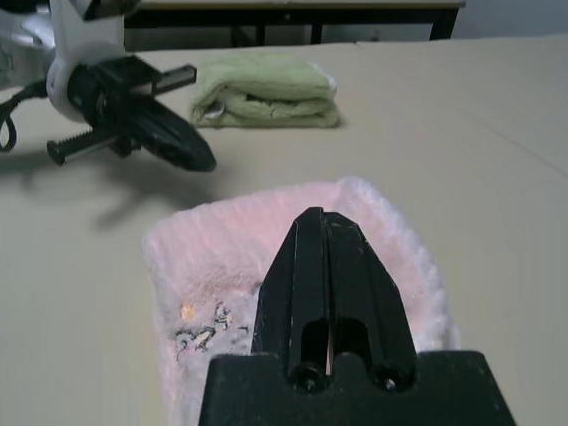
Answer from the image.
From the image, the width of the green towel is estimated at 15.4 cm.
